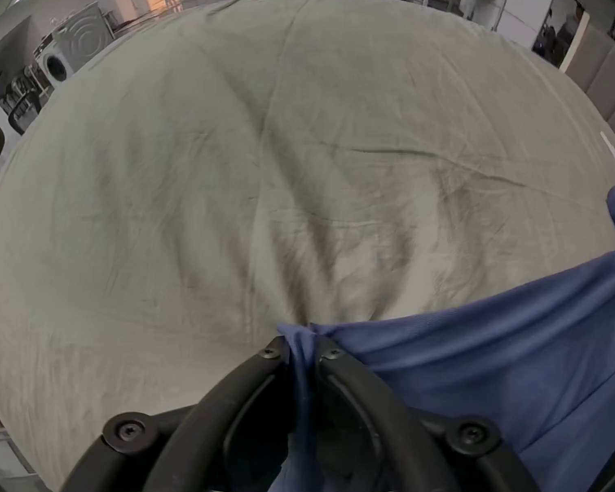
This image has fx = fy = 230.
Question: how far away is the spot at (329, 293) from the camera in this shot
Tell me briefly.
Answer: The estimated depth of the spot at (329, 293) from the camera is 107 mm.

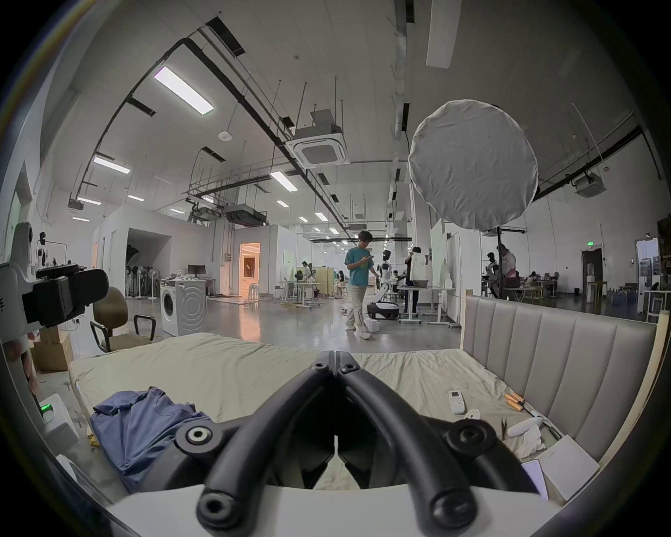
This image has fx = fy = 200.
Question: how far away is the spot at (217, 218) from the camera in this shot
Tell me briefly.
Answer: The estimated depth of the spot at (217, 218) from the camera is 7213 mm.

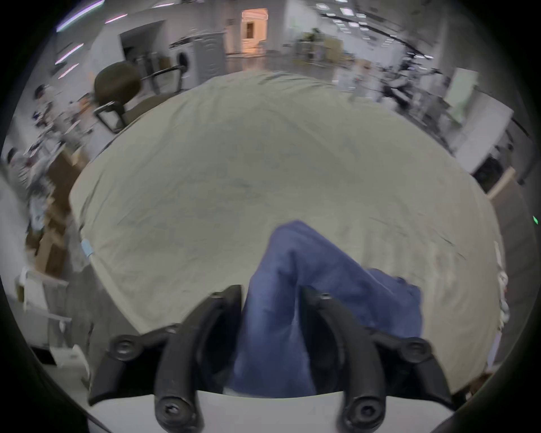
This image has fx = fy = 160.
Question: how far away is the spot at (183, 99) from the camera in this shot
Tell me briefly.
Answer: The estimated depth of the spot at (183, 99) from the camera is 434 mm.

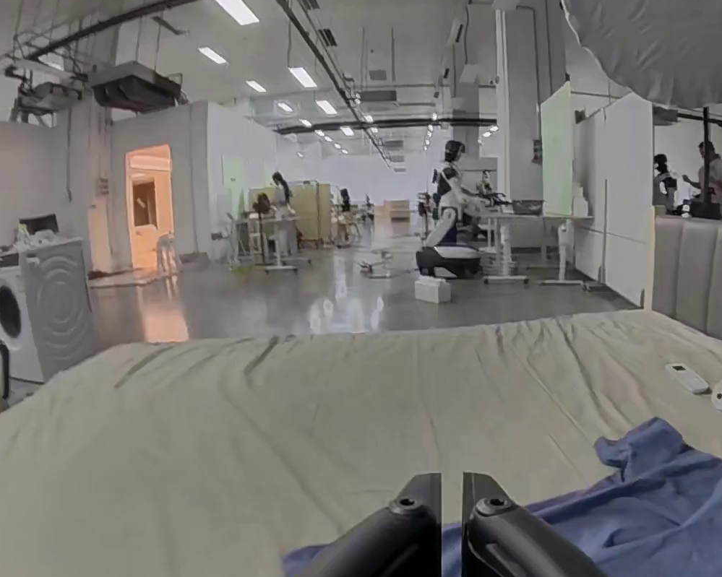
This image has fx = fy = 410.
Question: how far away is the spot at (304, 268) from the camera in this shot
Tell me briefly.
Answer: The estimated depth of the spot at (304, 268) from the camera is 5976 mm.

